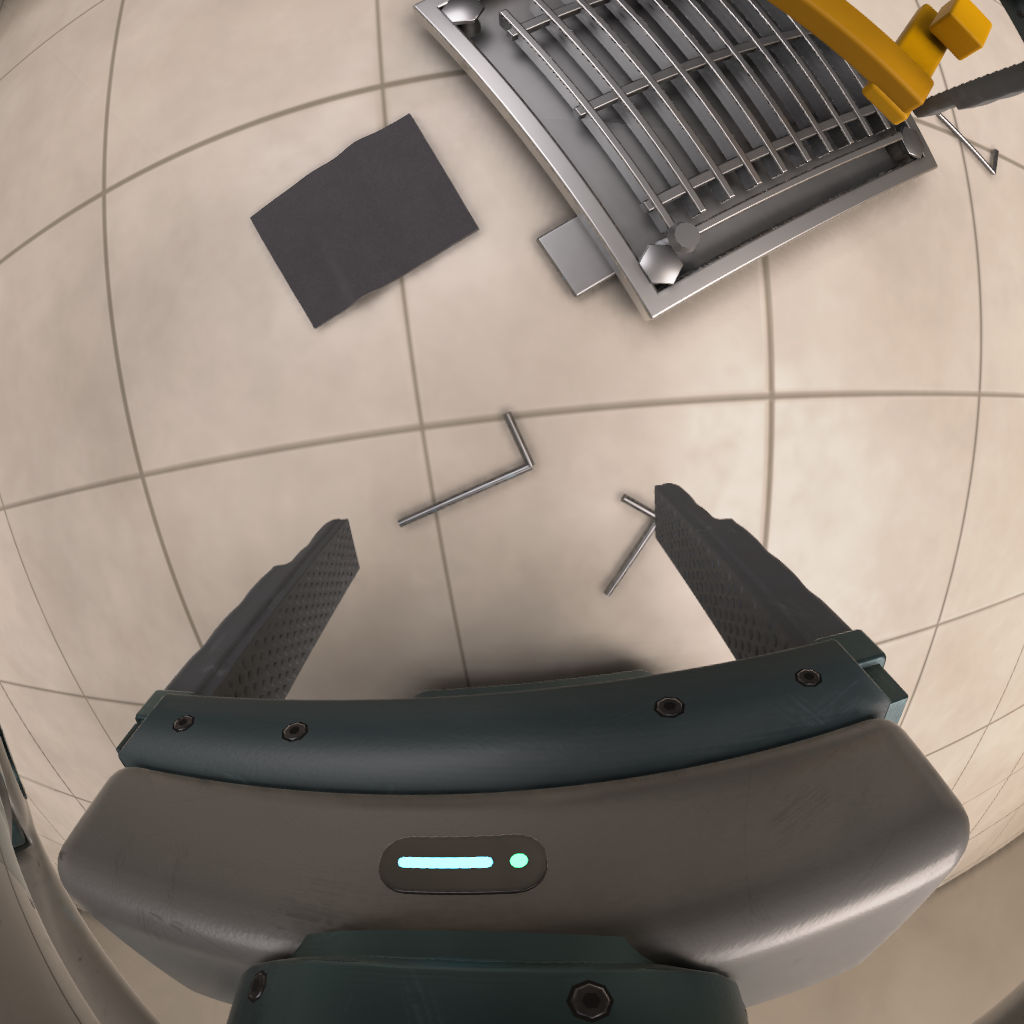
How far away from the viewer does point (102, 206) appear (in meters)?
0.332

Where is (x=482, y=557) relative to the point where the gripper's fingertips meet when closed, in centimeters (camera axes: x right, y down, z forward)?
(-2.3, 3.6, 25.8)

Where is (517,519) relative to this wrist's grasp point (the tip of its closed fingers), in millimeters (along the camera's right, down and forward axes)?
(9, 0, 245)

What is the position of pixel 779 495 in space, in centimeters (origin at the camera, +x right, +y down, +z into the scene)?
(26.4, -1.6, 44.6)

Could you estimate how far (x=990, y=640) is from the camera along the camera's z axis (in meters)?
0.530

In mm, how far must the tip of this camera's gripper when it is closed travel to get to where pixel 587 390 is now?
243

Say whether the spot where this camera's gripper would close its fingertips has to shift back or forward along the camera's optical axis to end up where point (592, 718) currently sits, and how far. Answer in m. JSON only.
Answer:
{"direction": "back", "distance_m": 0.140}

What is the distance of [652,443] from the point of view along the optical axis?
1.409 ft

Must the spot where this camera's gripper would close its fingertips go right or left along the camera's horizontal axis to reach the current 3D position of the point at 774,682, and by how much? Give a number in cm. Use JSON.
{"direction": "right", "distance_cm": 4.5}

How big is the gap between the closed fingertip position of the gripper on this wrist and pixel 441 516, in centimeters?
25.1

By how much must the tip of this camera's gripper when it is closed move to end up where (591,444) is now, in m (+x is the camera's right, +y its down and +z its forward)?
(0.073, -0.065, 0.222)

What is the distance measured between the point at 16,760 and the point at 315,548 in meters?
1.327

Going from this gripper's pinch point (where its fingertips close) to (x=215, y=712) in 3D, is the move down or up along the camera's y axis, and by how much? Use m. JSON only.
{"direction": "down", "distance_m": 0.029}

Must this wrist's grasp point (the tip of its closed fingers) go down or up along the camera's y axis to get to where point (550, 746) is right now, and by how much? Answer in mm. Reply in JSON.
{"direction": "down", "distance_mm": 26}

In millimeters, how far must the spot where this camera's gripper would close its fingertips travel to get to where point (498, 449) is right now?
231

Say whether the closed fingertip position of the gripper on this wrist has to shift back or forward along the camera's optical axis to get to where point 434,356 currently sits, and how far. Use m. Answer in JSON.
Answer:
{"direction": "forward", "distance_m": 0.195}

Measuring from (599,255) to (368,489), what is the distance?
0.285m

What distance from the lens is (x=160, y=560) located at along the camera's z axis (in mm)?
469

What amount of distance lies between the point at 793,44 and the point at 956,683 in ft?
2.956

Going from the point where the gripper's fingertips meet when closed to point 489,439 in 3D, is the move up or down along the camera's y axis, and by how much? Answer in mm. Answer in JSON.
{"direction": "up", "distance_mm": 69}
